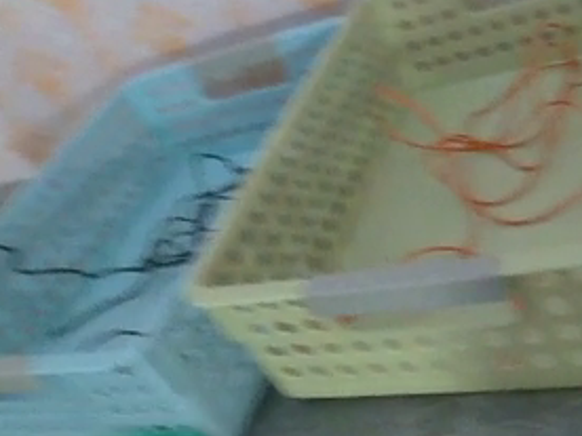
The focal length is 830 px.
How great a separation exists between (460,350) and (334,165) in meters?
0.17

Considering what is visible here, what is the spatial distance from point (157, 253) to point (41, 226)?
0.253ft

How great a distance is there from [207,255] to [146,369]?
5.6cm

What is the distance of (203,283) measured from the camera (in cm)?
36.3

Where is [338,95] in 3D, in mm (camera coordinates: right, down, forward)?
(29, -73, 491)

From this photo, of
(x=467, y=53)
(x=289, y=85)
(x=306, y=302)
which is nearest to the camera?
(x=306, y=302)

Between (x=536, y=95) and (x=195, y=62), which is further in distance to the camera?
(x=195, y=62)

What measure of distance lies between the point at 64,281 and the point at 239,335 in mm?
235

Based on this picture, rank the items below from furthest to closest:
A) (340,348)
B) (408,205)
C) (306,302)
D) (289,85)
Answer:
(289,85), (408,205), (340,348), (306,302)

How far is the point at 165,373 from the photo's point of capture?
359 mm

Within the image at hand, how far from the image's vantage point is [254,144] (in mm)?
625

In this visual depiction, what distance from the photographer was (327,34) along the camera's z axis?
1.771 ft

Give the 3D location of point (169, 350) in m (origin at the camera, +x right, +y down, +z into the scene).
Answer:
(-0.051, 0.057, 0.360)

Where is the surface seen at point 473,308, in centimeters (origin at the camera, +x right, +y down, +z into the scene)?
(6.7, 3.3, 30.0)

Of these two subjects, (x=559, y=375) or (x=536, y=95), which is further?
(x=536, y=95)

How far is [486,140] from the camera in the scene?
0.49 m

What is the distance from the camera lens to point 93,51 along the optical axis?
2.297 ft

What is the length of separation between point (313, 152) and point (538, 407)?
0.19 metres

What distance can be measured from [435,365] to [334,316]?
0.173 feet

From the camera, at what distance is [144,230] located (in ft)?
2.01

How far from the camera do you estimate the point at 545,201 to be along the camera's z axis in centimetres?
42.0

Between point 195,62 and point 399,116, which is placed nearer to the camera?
point 399,116

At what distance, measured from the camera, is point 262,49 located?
0.57 meters
